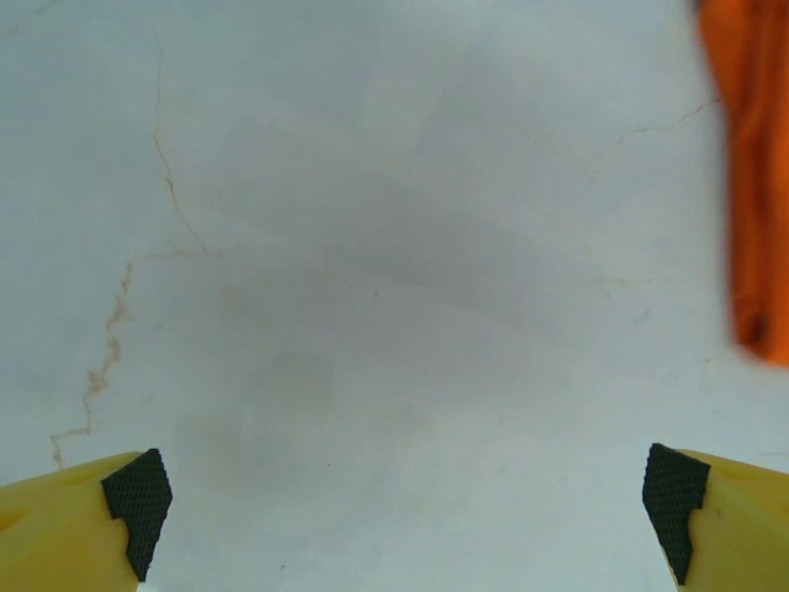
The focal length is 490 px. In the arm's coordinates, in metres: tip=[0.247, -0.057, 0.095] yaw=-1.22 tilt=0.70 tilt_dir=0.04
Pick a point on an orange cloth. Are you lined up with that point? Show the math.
Orange cloth: pixel (744, 31)
Going straight down, the gripper lands at: (346, 441)
Offset right in the picture ≈ 0.189 m
Offset up in the picture ≈ 0.187 m
Picture right, in the arm's axes = (cos(yaw), sin(yaw)) = (cos(-1.22), sin(-1.22)) = (0.344, -0.939)
Picture up, in the arm's axes = (-sin(yaw), cos(yaw)) = (0.939, 0.344)
Move = offset right * picture right + offset up * picture up = 0.189 * (0.344, -0.939) + 0.187 * (0.939, 0.344) = (0.241, -0.113) m
Goal = tip + move = (0.247, -0.057) + (0.241, -0.113) = (0.488, -0.170) m
Distance to move = sqrt(0.241^2 + (-0.113)^2) = 0.266 m
Lined up (within 0.02 m)? 0.266 >= 0.02, so no
